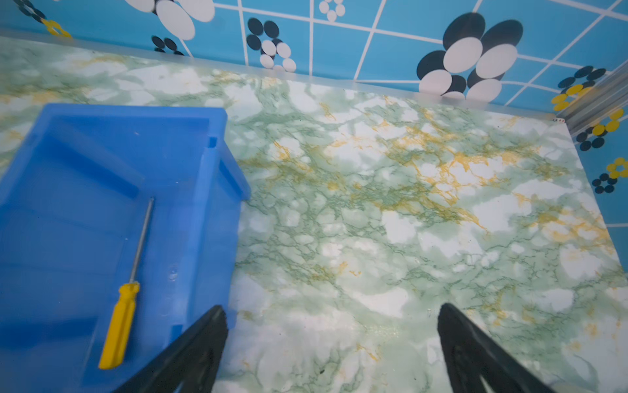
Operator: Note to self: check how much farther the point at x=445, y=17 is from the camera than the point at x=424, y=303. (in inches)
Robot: Roughly 2.3 in farther from the camera.
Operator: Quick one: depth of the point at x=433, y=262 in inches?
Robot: I'd say 11.2 in.
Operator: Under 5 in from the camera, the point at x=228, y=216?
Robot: no
